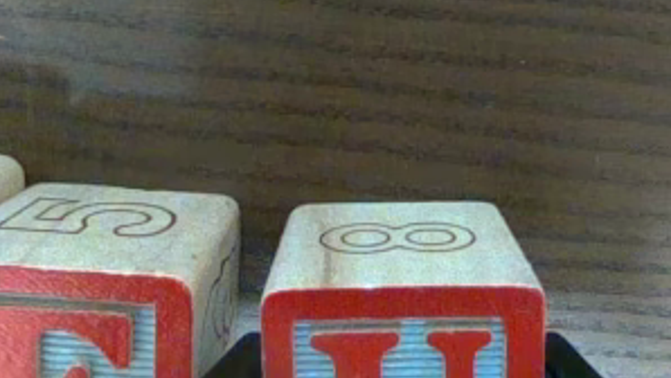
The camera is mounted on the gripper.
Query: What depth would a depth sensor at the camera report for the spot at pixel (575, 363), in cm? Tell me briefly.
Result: Approximately 8.2 centimetres.
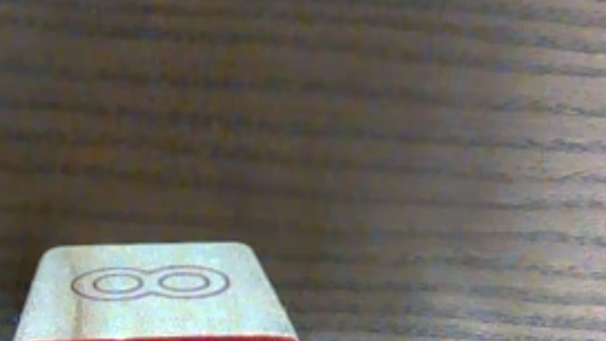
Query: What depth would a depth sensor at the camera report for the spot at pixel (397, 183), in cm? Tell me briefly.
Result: Approximately 10.8 centimetres.
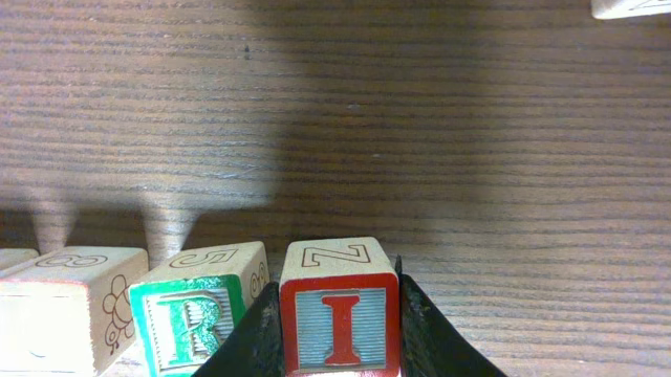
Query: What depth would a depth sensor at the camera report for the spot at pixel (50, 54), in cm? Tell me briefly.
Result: Approximately 11.1 centimetres.
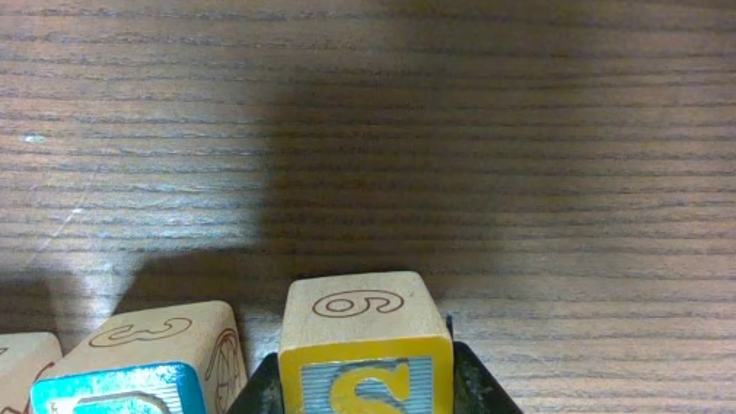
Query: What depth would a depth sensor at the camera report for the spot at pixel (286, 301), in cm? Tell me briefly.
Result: Approximately 11.0 centimetres.
